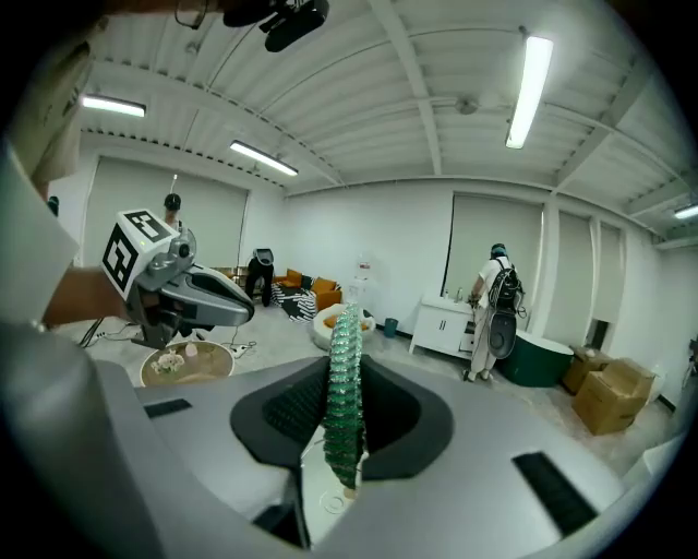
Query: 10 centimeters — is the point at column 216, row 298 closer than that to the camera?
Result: No
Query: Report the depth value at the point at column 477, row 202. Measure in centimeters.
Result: 207.8 centimeters
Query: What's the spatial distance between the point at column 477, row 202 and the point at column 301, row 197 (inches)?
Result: 147.0 inches
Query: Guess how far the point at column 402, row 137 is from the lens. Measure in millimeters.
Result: 1693 millimeters
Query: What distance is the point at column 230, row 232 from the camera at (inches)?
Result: 127.1 inches
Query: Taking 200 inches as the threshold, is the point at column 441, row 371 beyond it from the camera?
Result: No
